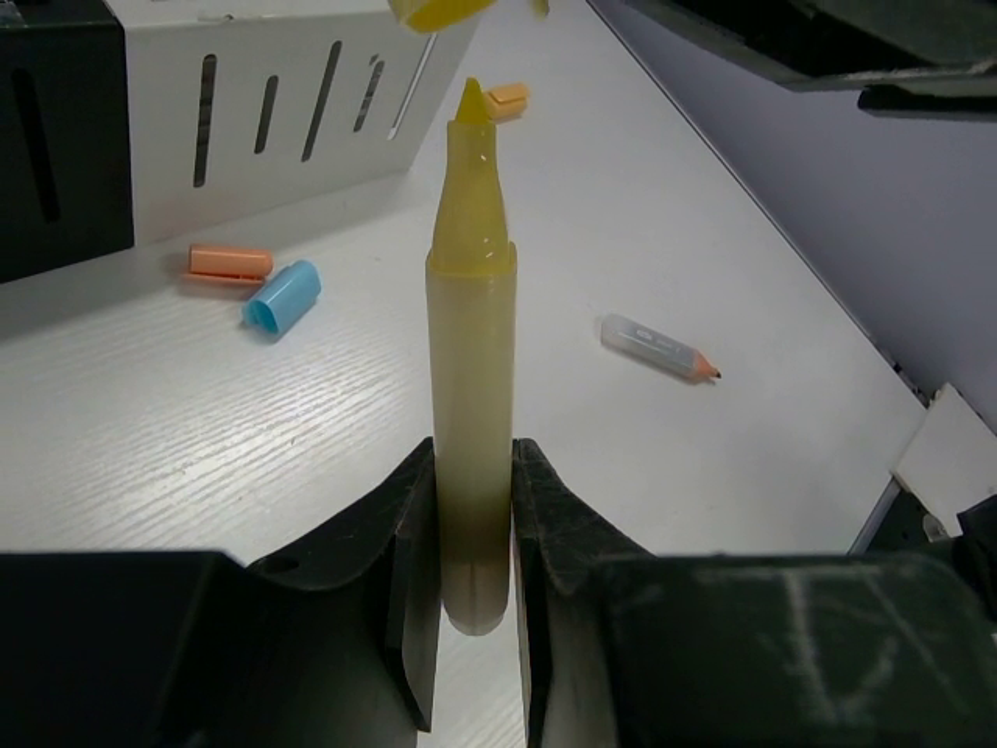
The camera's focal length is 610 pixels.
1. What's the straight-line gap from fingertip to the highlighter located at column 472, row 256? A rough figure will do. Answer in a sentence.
From the fingertips, the distance to the highlighter located at column 472, row 256 comes to 7 centimeters.
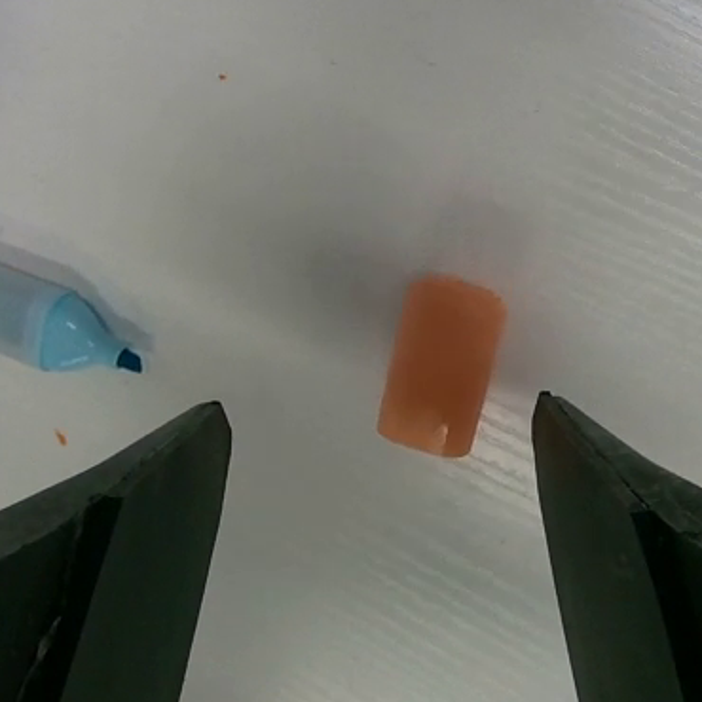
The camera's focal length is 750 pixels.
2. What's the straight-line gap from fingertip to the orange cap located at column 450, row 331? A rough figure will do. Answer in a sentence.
From the fingertips, the distance to the orange cap located at column 450, row 331 comes to 4 centimeters.
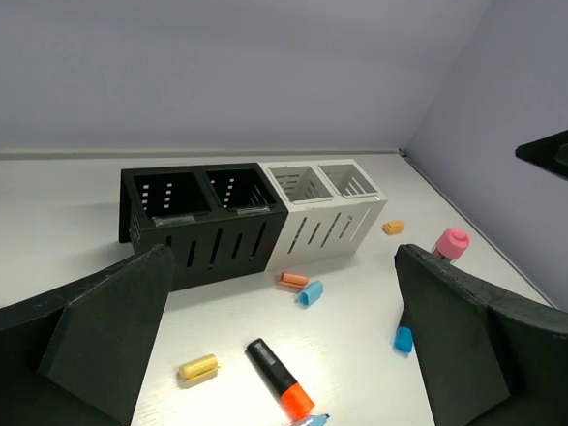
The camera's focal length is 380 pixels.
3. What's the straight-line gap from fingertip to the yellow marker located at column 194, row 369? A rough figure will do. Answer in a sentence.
From the fingertips, the distance to the yellow marker located at column 194, row 369 comes to 33 centimeters.
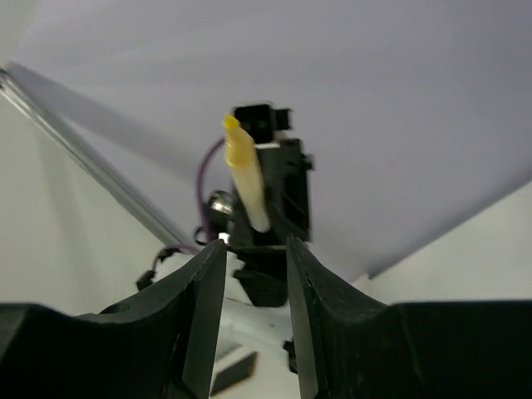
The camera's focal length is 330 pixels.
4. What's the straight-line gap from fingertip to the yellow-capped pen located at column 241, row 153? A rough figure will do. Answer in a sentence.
From the fingertips, the distance to the yellow-capped pen located at column 241, row 153 comes to 6 centimeters.
